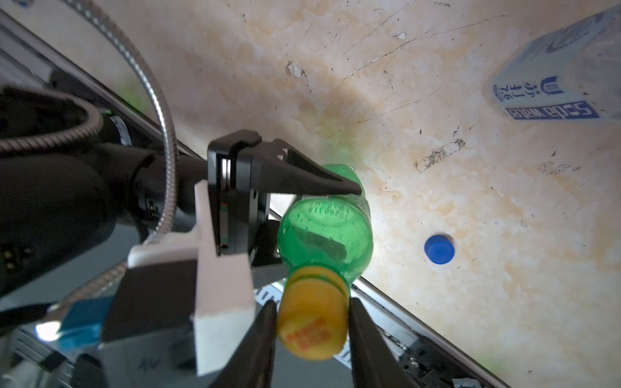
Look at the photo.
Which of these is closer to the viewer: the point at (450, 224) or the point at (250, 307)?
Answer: the point at (250, 307)
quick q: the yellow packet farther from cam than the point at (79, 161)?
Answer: no yellow packet in view
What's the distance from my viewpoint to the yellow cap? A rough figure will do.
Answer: approximately 8 centimeters
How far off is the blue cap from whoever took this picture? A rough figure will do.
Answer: approximately 27 centimeters
